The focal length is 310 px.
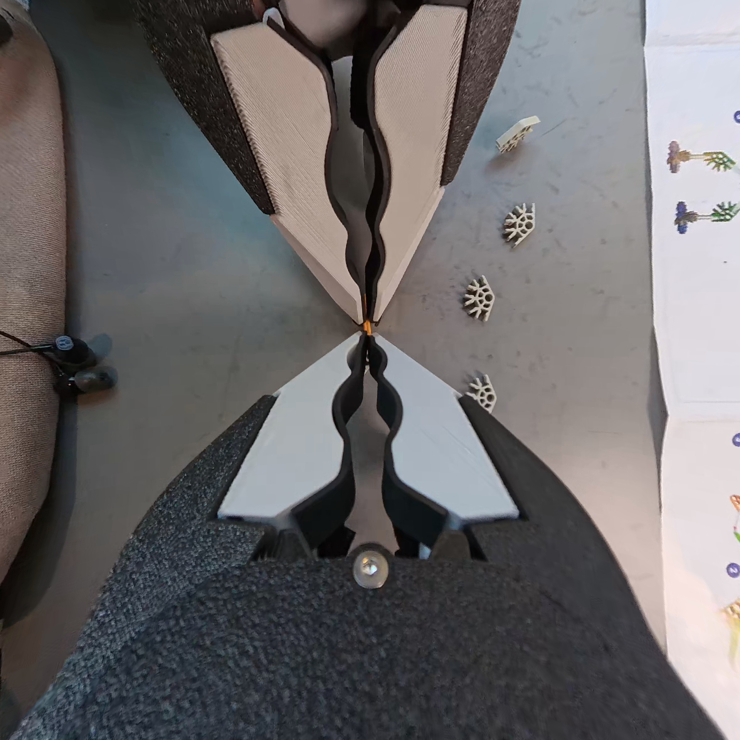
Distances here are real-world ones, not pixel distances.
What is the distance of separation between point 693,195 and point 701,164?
1.6 centimetres

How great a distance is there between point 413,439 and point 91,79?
253mm

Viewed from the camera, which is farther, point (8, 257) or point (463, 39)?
point (8, 257)

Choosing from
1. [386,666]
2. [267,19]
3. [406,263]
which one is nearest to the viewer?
[386,666]

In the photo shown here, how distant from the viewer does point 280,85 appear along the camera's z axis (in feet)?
0.262

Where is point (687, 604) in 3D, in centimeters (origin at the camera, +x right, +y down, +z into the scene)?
(15.1, 11.1, 14.7)

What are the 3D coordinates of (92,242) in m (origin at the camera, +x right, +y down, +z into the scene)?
(-0.147, -0.068, 0.164)

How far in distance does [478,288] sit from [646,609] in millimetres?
174

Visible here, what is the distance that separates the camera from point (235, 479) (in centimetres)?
7.1

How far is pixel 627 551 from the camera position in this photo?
150 mm

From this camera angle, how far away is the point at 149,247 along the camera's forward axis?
16.3 centimetres

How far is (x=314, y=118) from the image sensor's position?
0.086 m

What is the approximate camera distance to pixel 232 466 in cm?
7.4

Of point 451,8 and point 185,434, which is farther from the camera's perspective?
point 185,434

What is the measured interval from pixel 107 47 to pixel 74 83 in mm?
26

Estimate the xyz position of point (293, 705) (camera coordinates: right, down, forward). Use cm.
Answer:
(-1.0, 4.2, 3.9)

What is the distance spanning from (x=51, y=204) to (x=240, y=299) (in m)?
0.102

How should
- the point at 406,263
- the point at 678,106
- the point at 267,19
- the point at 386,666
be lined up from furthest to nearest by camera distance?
the point at 678,106 → the point at 406,263 → the point at 267,19 → the point at 386,666

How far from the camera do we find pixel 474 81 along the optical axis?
89 mm

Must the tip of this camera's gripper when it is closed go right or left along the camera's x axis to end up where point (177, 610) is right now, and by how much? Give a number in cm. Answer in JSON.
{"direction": "left", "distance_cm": 2.9}

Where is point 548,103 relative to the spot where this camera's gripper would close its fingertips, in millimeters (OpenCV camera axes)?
(92, -123, 8)

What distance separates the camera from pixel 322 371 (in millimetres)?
108

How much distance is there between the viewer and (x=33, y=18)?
0.169 meters

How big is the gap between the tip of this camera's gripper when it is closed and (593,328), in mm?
112

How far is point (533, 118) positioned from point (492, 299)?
3.47 inches

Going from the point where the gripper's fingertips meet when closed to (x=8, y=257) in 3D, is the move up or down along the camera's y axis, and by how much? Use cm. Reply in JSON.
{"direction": "up", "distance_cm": 3.7}

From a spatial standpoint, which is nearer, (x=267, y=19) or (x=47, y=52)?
(x=267, y=19)
